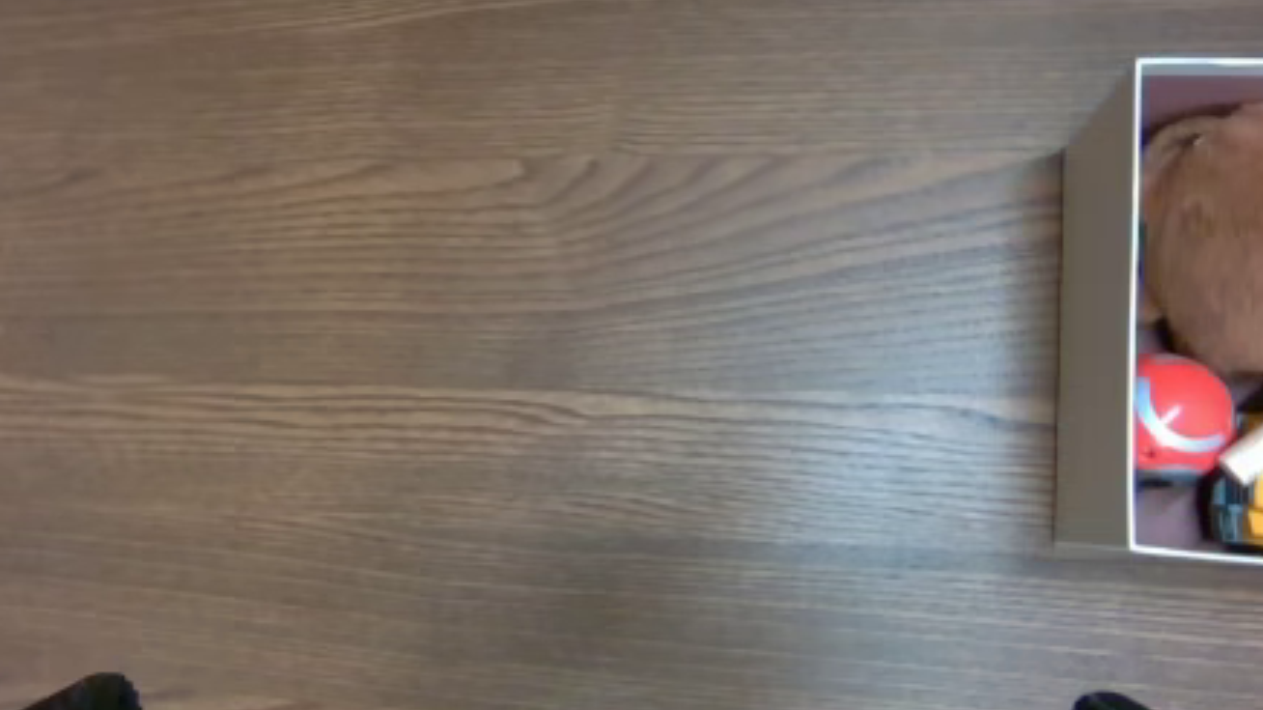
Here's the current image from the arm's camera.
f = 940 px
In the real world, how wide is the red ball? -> 1.5 in
